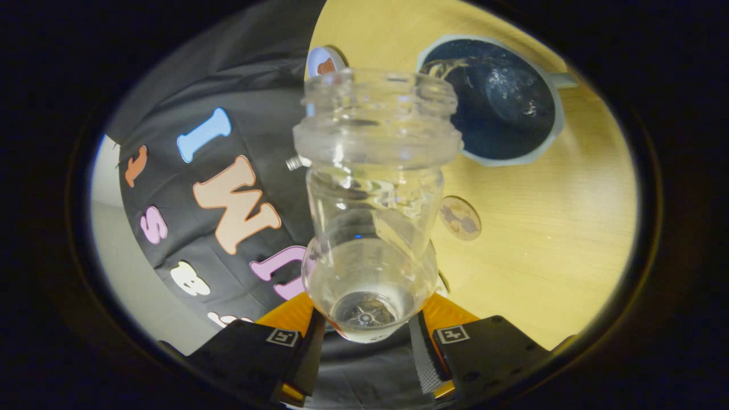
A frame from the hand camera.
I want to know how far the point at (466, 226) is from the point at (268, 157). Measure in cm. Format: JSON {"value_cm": 74.8}
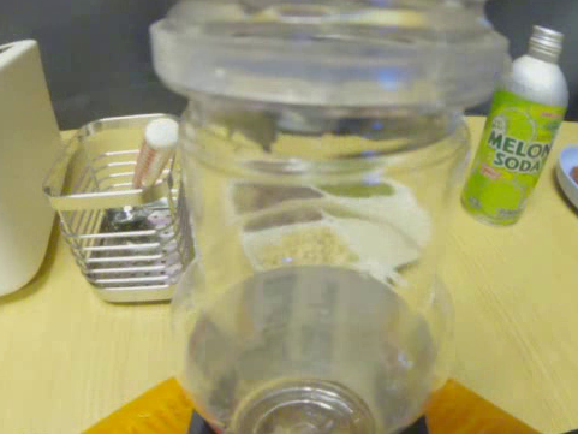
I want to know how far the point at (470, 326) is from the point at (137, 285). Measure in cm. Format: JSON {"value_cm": 22.1}
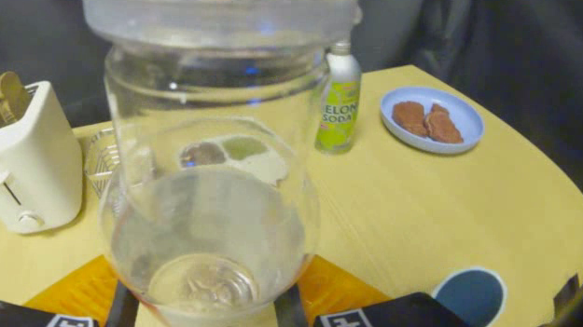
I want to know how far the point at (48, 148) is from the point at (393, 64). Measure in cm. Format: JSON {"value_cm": 91.9}
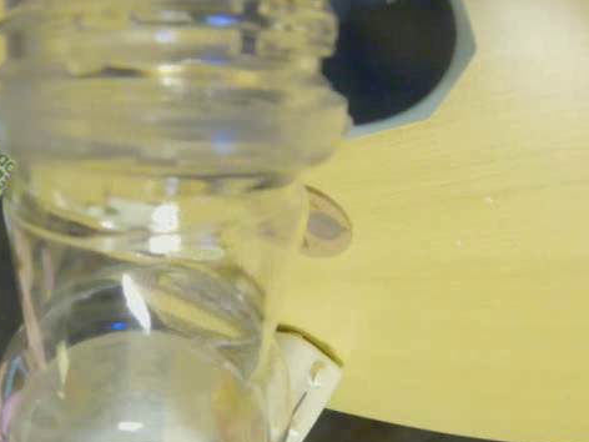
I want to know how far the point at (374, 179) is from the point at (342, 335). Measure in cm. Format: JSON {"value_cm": 31.0}
